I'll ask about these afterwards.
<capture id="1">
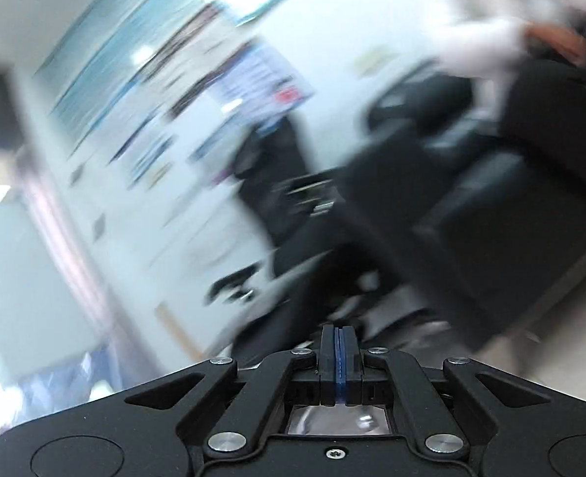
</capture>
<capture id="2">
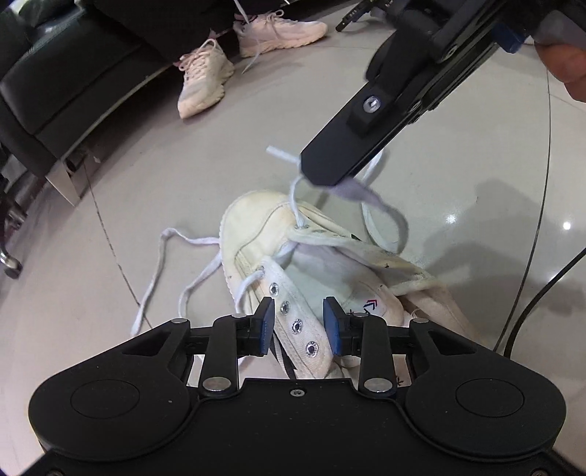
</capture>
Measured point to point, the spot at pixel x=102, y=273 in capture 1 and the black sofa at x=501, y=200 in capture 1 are 168 centimetres apart.
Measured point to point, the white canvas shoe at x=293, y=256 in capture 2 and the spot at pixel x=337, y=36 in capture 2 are 64 centimetres apart.
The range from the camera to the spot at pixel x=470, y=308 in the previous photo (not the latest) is 60 centimetres.
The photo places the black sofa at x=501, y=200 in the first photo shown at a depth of 55 centimetres.
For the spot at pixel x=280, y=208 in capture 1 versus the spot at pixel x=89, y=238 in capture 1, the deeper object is the spot at pixel x=89, y=238 in capture 1.
